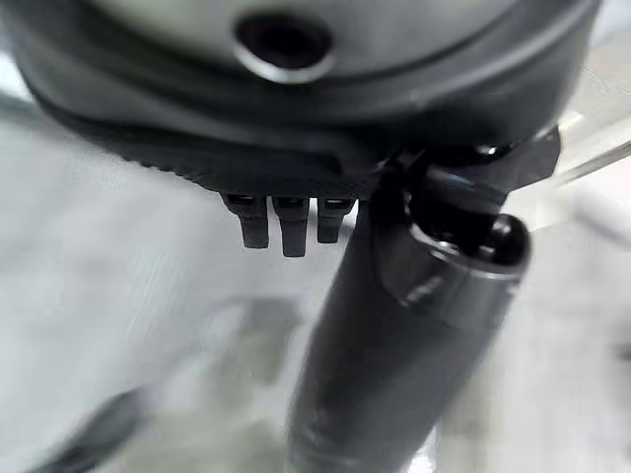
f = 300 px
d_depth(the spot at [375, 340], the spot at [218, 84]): 0.033 meters
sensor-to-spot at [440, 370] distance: 0.081 meters
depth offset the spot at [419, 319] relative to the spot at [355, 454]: -0.027 meters
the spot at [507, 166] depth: 0.067 meters
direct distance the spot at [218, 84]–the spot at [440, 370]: 0.085 meters
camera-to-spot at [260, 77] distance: 0.053 meters
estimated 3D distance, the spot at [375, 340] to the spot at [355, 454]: 0.049 meters
